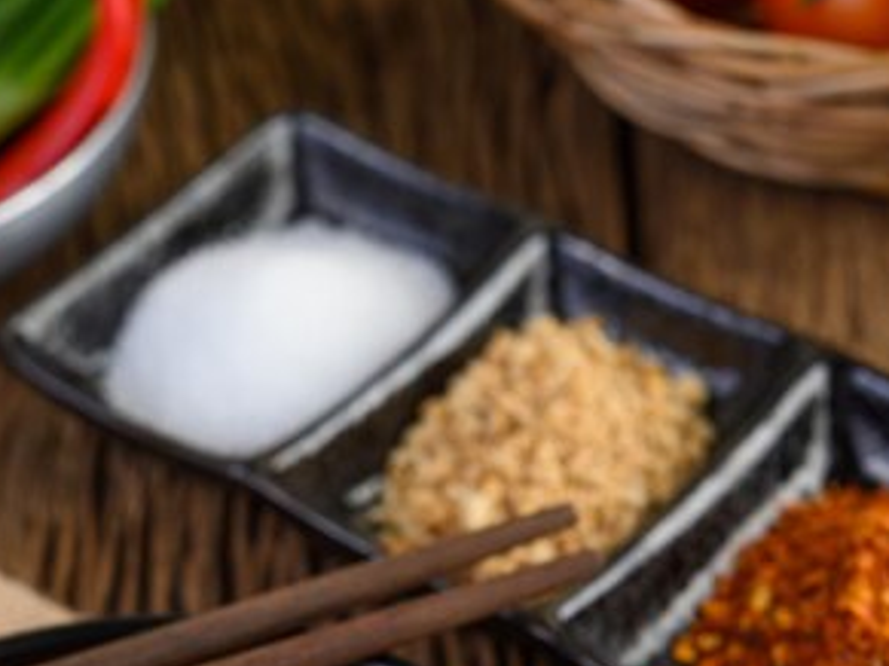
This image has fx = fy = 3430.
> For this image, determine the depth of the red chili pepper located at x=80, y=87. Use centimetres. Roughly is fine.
81 cm
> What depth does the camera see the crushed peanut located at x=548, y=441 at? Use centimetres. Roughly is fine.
72 cm
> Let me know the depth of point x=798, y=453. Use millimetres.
743 mm
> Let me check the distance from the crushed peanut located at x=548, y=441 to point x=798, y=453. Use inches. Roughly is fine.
2 in
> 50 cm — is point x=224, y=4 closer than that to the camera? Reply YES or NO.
NO
